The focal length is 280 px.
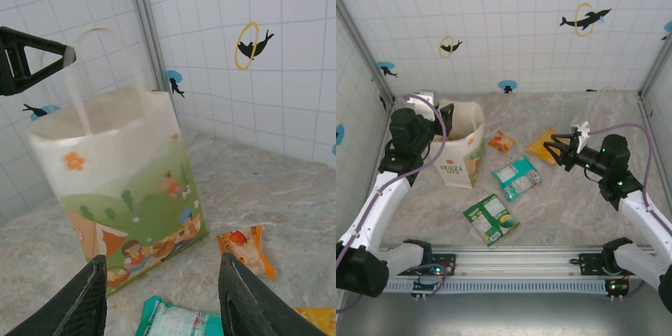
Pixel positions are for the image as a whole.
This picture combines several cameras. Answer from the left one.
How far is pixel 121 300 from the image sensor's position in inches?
16.36

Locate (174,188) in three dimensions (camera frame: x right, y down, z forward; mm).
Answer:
(9, 29, 384)

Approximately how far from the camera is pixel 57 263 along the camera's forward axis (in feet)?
1.690

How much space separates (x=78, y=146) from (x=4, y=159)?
1.675ft

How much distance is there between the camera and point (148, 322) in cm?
35.1

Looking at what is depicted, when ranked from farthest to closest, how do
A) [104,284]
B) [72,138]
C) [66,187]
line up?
[66,187] > [72,138] > [104,284]

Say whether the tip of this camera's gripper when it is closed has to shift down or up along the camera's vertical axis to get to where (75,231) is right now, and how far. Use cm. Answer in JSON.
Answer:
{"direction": "down", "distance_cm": 5.0}

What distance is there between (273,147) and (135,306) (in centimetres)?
49.5

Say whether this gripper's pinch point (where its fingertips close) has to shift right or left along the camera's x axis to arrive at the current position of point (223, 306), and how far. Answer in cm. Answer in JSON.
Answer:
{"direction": "right", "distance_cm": 2.0}

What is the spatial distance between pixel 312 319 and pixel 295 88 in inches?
17.07

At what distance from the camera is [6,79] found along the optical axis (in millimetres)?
282

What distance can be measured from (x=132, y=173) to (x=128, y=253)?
134 mm

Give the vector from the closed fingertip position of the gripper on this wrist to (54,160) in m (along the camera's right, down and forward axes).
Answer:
(-0.127, -0.044, 0.209)

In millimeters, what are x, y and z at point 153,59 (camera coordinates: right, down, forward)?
(-45, -337, 846)

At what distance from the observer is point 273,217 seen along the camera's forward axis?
0.487 m

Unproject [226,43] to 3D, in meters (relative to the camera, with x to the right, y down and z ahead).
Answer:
(0.137, -0.292, 0.646)

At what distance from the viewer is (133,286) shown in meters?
0.432

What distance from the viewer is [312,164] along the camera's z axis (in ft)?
1.931

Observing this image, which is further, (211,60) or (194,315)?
(211,60)

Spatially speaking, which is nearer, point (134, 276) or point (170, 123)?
point (170, 123)

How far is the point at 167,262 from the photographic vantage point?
45.8 centimetres

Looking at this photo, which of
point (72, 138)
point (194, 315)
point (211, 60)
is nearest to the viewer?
point (72, 138)

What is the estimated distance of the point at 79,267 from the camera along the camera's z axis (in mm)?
493

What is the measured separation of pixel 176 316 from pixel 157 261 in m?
0.105

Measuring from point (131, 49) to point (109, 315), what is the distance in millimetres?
705

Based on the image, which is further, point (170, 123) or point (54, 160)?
point (170, 123)

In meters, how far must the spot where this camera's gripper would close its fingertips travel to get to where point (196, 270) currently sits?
0.362
